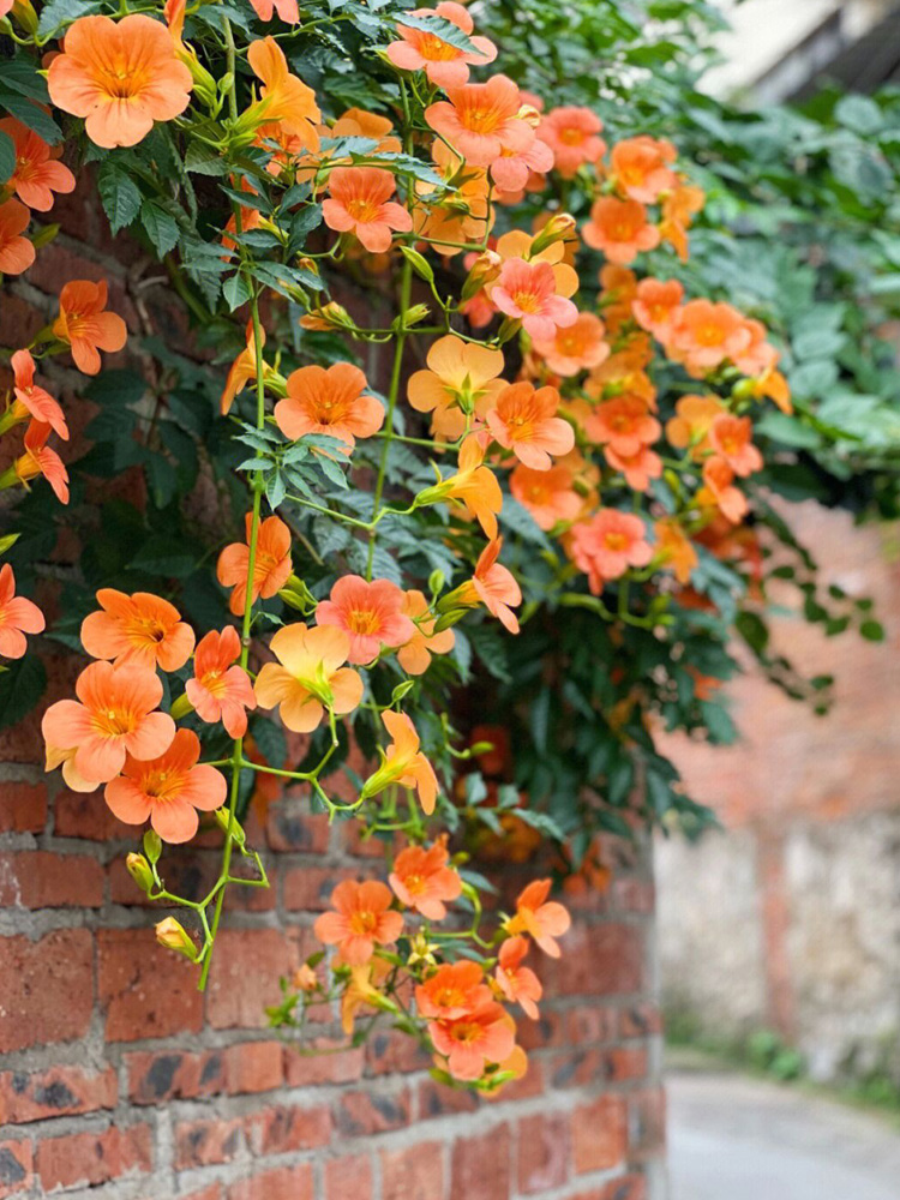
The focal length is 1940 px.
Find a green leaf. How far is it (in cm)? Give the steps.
Pixel: (118, 195)
Endpoints: (109, 159), (124, 227)
Apparent size = √((124 - 109)² + (227 - 159)²) = 70 px
Real size ≈ 3.7 cm
Depth = focal length · real size / apparent size = 1940 · 3.7 / 70 = 102.5 cm
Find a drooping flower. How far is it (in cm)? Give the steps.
Pixel: (119, 77)
Endpoints: (52, 61), (190, 95)
Apparent size = √((190 - 52)² + (95 - 61)²) = 142 px
Real size ≈ 7.1 cm
Depth = focal length · real size / apparent size = 1940 · 7.1 / 142 = 97.0 cm
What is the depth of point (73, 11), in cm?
98.0
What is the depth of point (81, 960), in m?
1.197
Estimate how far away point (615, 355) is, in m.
1.418
